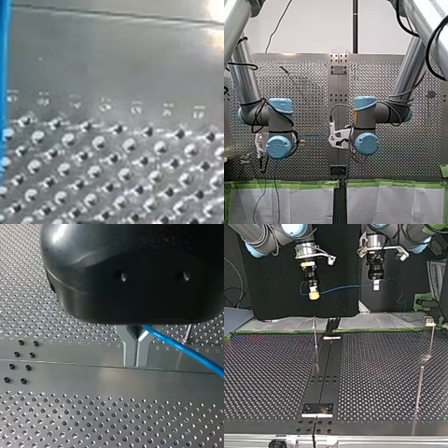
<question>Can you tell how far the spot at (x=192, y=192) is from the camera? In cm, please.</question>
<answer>That's 47.5 cm.</answer>
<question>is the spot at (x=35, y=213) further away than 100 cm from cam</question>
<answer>No.</answer>
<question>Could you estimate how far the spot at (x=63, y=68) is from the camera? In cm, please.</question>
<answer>44.0 cm from the camera.</answer>
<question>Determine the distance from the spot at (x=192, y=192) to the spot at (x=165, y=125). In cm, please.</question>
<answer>5.1 cm</answer>
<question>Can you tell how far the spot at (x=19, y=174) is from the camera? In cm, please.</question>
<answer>It's roughly 45.1 cm from the lens.</answer>
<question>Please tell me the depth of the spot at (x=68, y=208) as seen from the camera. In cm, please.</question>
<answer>46.3 cm.</answer>
